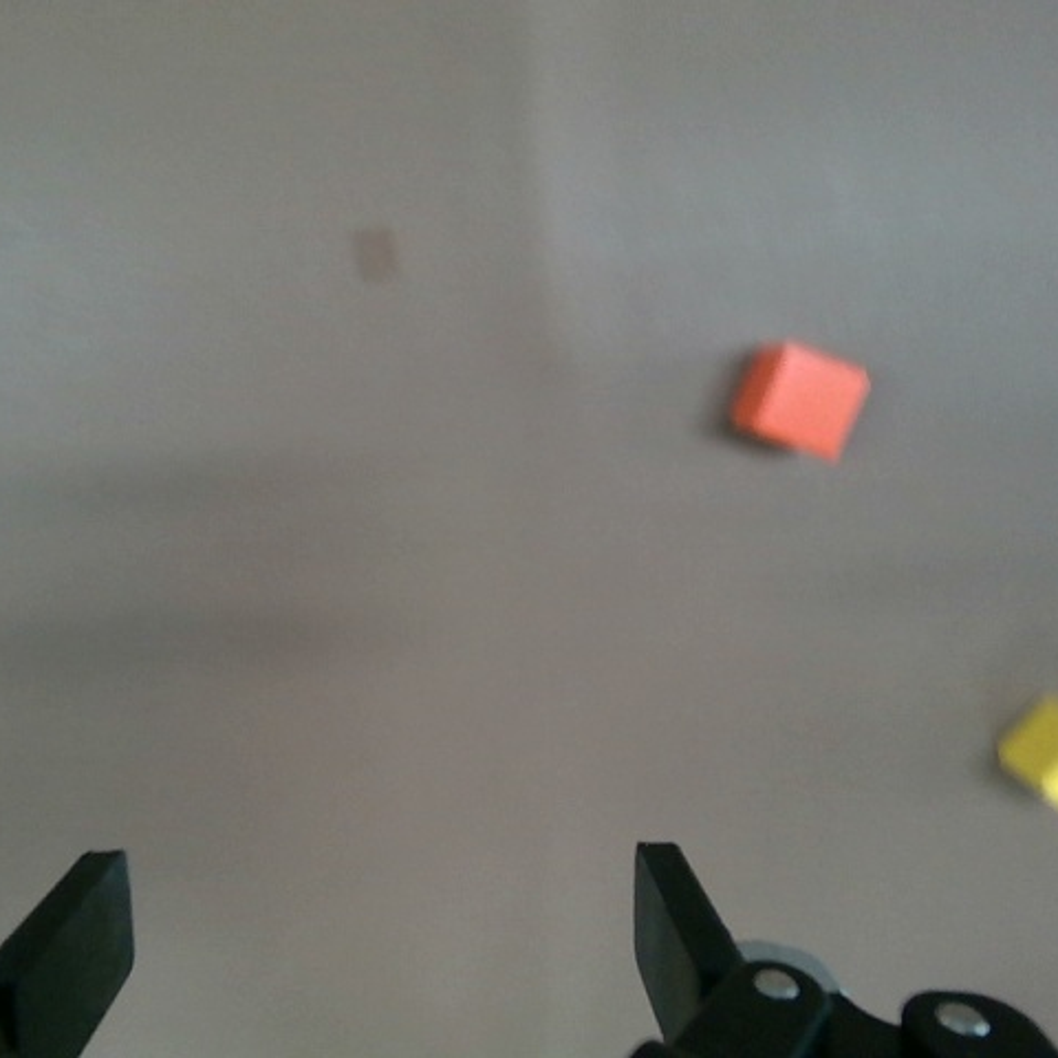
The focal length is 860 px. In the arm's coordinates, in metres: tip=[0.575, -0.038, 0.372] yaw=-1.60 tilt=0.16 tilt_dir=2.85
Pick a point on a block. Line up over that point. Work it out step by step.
Block: at (799, 397)
Going straight down, the gripper lands at: (449, 491)
Error right in the picture ≈ 0.194 m
Error up in the picture ≈ 0.058 m
Picture right, in the arm's axes = (cos(yaw), sin(yaw)) = (cos(-1.60), sin(-1.60)) = (-0.029, -1.000)
Picture up, in the arm's axes = (-sin(yaw), cos(yaw)) = (1.000, -0.029)
Move = error right × picture right + error up × picture up = 0.194 × (-0.029, -1.000) + 0.058 × (1.000, -0.029) = (0.052, -0.196) m
Target = tip + move = (0.575, -0.038) + (0.052, -0.196) = (0.627, -0.234) m
Distance to move = √(0.052² + (-0.196)²) = 0.203 m
Lined up before moving (within 0.02 m)? 0.203 ≥ 0.02, so no
